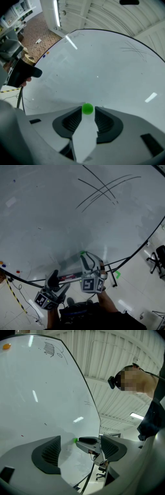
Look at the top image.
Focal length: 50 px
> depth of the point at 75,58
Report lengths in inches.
About 7.6in from the camera.
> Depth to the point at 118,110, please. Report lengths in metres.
Around 0.092m.
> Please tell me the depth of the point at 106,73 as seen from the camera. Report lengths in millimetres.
The camera is 132mm from the point at 106,73.
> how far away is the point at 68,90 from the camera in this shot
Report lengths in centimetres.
It's about 15.2cm away.
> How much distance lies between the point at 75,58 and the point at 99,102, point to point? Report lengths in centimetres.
Close to 18.7cm.
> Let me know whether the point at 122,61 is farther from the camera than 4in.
Yes.
